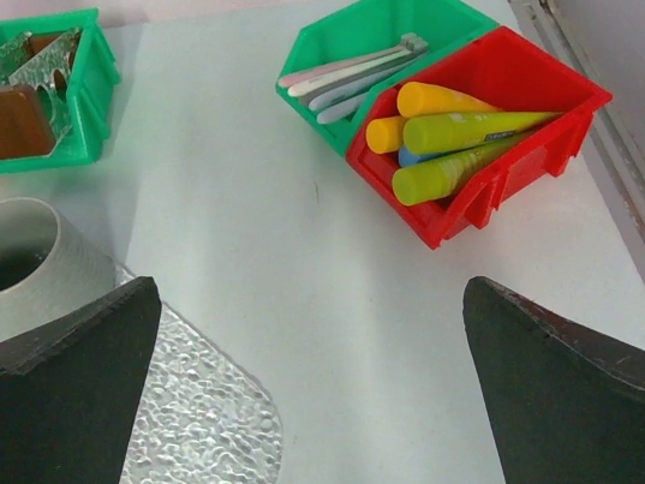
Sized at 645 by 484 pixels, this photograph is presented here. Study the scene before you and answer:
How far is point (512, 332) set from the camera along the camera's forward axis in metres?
0.116

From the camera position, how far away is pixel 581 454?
0.286 feet

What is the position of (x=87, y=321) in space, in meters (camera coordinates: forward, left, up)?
(0.105, 0.048, -0.016)

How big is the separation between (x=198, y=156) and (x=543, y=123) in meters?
0.318

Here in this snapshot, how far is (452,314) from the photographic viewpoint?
0.398m

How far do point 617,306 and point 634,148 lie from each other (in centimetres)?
20.6

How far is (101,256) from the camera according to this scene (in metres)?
0.431

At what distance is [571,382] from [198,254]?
0.391 m

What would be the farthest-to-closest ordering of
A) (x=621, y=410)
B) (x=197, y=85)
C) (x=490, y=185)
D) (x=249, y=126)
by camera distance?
(x=197, y=85)
(x=249, y=126)
(x=490, y=185)
(x=621, y=410)

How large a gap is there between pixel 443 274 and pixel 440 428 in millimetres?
119

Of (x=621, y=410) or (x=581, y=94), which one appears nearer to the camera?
(x=621, y=410)

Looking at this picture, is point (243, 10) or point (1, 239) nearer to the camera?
point (1, 239)

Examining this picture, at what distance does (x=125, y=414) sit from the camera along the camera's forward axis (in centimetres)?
12.4

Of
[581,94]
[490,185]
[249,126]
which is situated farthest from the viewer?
[249,126]

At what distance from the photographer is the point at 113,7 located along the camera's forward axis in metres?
0.653

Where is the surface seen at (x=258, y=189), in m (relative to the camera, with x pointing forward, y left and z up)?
(0.483, 0.060, 0.050)

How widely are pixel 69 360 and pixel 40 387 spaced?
10mm

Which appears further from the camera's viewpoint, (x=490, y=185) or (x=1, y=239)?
(x=1, y=239)

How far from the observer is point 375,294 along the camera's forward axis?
1.355 feet

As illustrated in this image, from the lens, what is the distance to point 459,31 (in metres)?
0.494

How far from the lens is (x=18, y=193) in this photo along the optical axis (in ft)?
1.680

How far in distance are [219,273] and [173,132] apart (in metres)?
0.185

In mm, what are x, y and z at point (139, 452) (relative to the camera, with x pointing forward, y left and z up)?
(365, 129, -149)
